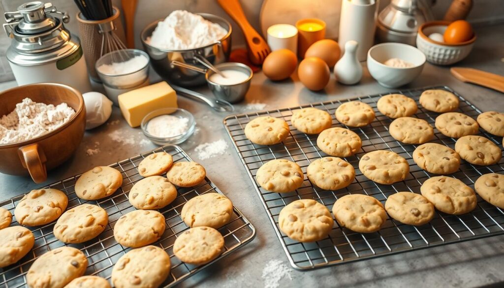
need width of the white ceramic bowl seen at (393, 72)
(Unit: metres)
=> Best guess: 0.12 m.
Estimate how far the stainless steel mixing bowl seen at (187, 55) lies from the white ceramic bowl seen at (393, 72) in the physical scene. (Unit: metres)
=> ~0.43 m
Quick check: width of the utensil holder seen at (99, 38), in metres?
=> About 0.09 m across.
How long is the utensil holder seen at (99, 38), measured along its longest visible side, in metres?
=> close to 0.14 m
What size is the butter block along its longest edge, in metres?
=> Roughly 0.11 m.
From this photo, how wide is the stainless steel mixing bowl seen at (187, 55), in metres?
=> Best guess: 0.17 m.
How far into the scene is the stainless steel mixing bowl seen at (187, 55), counting from the camera, in metres?
=> The stainless steel mixing bowl seen at (187, 55) sits about 1.23 m away.
Determine the physical width of the butter block. (Unit: metres)
=> I'd estimate 0.05 m.
